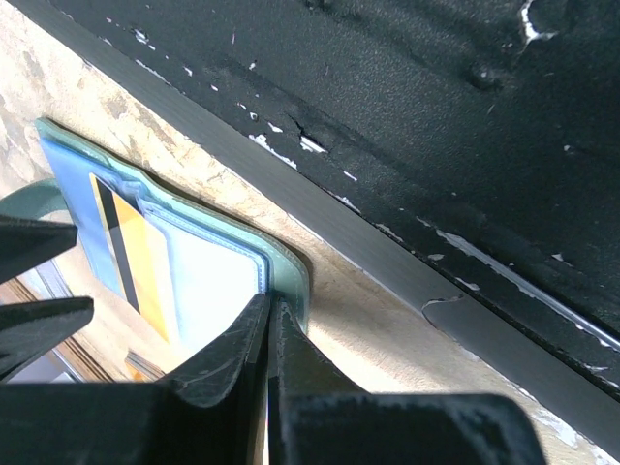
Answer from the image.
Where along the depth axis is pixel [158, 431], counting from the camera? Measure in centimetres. 3.2
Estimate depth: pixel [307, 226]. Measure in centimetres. 12.5
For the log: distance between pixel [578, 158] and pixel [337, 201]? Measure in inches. 2.2
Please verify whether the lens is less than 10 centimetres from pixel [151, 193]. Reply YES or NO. NO
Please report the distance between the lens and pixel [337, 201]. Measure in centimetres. 11.2
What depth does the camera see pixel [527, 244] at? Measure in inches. 3.2
